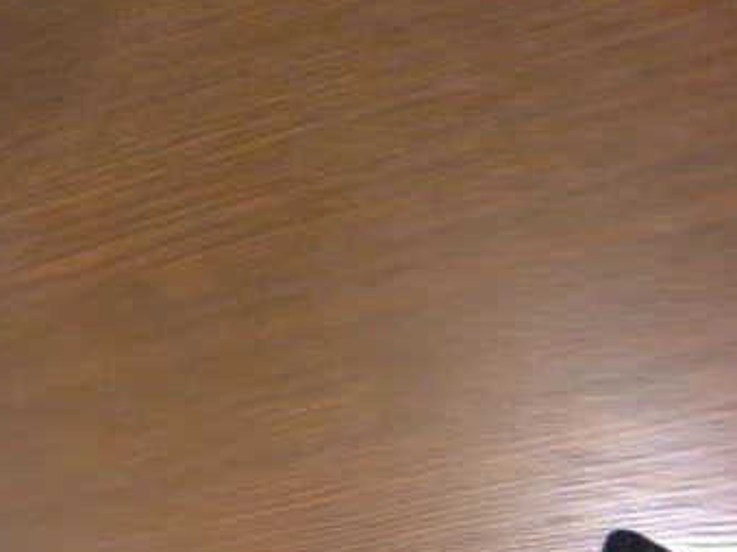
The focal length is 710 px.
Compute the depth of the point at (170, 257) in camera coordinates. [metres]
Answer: ~0.250 meters
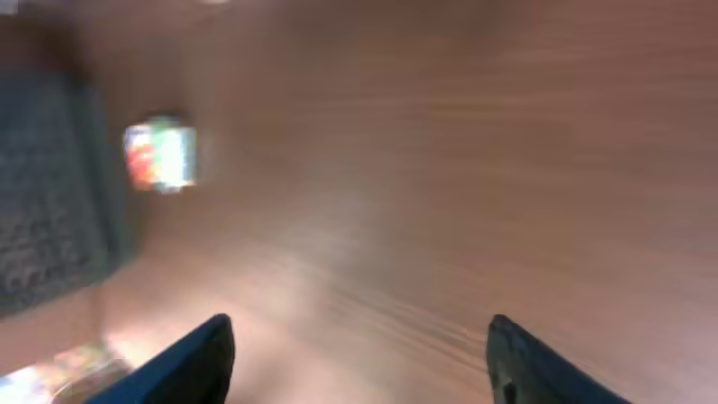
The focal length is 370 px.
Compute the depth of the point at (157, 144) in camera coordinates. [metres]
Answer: ~0.439 meters
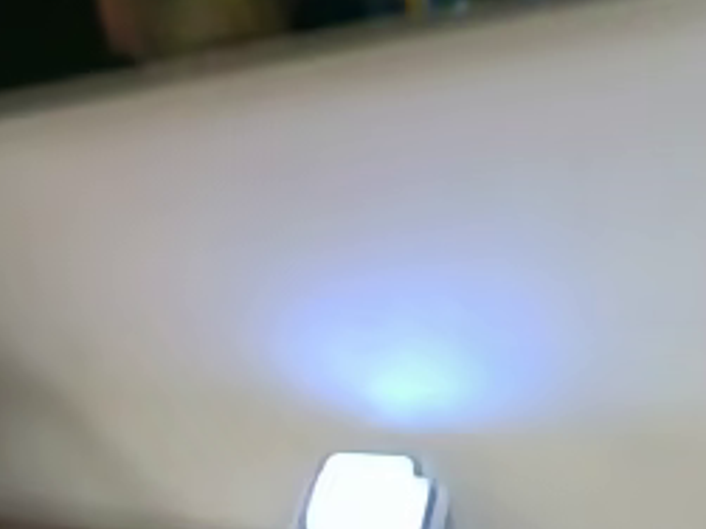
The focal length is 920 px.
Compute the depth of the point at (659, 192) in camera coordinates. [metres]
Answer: ~0.606 meters
